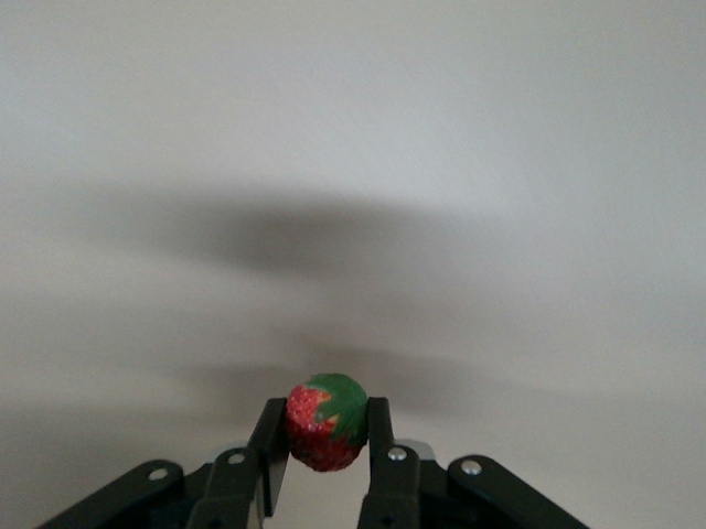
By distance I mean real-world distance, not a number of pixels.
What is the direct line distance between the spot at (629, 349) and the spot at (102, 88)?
10.5 inches
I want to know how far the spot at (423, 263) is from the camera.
7.7 inches
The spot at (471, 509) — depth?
4.0 inches
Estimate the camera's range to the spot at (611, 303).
7.8 inches
